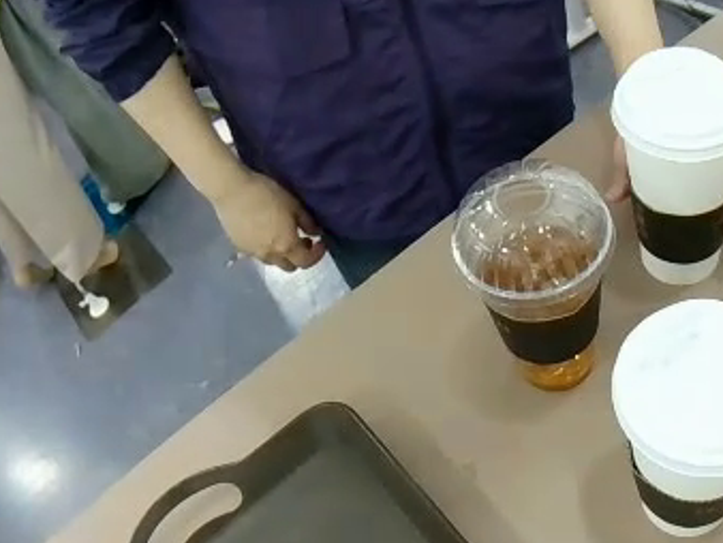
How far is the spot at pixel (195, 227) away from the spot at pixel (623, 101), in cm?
Around 176.2 cm, point to point.

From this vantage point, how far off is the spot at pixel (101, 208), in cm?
Looks like 219.2 cm.

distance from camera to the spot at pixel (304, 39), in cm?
It's about 62.2 cm away.

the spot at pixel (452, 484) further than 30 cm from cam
yes

